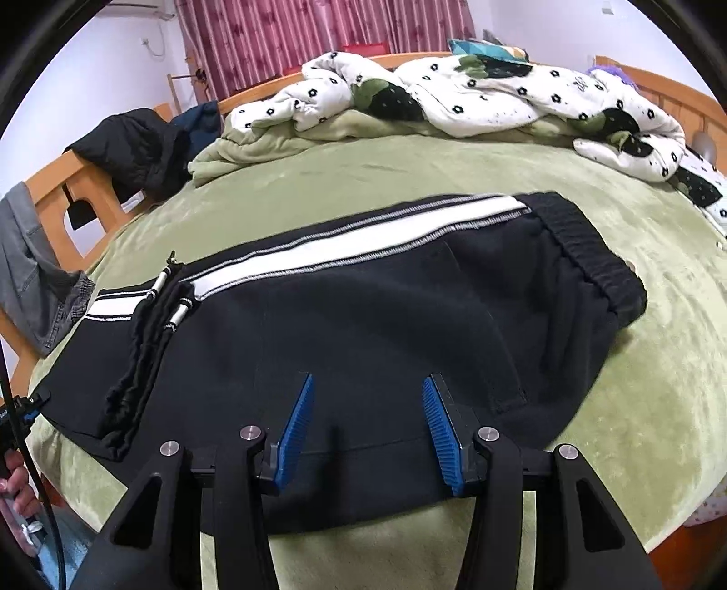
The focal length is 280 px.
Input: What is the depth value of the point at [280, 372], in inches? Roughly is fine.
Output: roughly 7 in
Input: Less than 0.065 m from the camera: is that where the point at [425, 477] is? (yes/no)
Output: no
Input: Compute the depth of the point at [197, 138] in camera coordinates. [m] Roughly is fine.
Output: roughly 0.78 m
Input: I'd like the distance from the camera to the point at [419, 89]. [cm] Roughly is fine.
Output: roughly 54 cm
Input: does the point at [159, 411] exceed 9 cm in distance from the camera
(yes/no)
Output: yes
